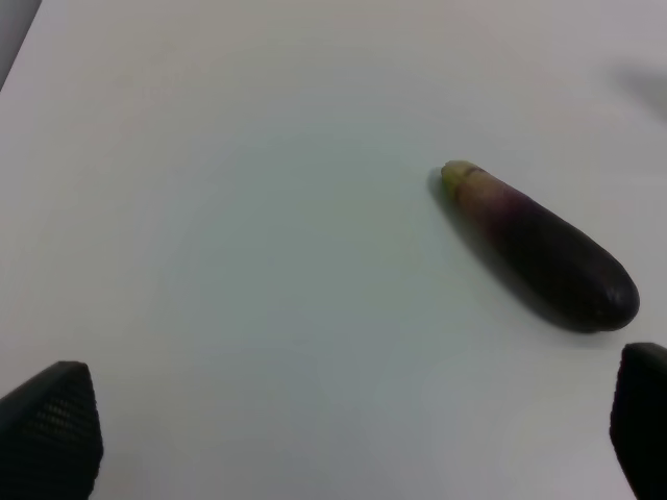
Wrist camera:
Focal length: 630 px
Q1. What's the depth of pixel [479, 366] in this frame, in mm?
A1. 381mm

Q2. What's the depth of the eggplant seen at [542, 249] in this frame, in mm?
A2. 392mm

Q3. What's the depth of pixel [295, 355] in this frame, in mm?
A3. 380mm

Q4. What's the depth of pixel [283, 413] in this frame, in mm?
A4. 361mm

Q5. What's the depth of pixel [139, 484] in this frame, in mm?
A5. 338mm

